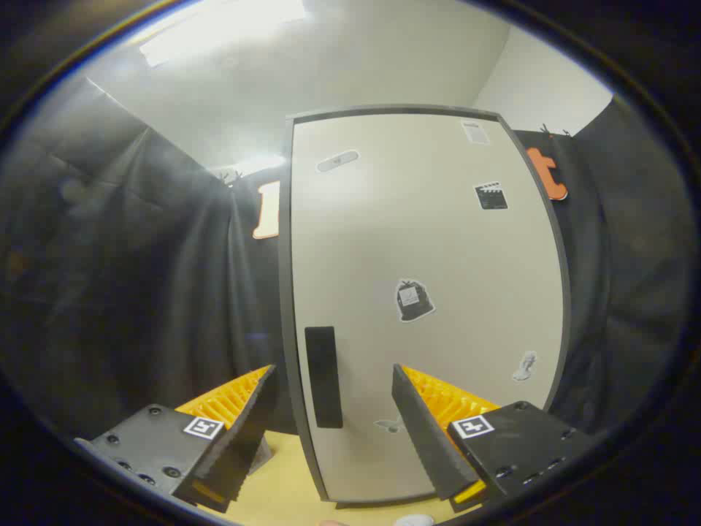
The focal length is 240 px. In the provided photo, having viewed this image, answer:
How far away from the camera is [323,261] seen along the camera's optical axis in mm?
228

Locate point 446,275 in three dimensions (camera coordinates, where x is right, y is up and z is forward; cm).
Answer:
(9.1, -1.3, 21.4)

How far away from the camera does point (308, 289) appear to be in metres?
0.223

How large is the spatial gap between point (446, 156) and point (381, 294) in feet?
0.648

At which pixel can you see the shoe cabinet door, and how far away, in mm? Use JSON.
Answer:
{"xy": [433, 241], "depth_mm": 222}

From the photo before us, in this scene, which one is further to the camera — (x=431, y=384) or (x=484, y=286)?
(x=484, y=286)

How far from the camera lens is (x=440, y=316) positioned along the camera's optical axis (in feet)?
0.677

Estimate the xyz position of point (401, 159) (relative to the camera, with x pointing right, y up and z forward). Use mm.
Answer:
(58, 134, 243)

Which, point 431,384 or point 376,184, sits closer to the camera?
point 431,384

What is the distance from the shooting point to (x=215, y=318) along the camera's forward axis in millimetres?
783

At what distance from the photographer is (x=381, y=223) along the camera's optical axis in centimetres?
23.1

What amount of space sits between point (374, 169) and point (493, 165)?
15.2 cm

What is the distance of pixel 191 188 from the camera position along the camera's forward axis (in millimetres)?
671

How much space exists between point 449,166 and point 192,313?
2.760 feet

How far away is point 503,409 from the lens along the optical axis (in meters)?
0.061

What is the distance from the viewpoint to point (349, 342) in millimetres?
209

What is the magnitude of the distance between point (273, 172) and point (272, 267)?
1.612ft

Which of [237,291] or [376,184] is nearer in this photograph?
[376,184]
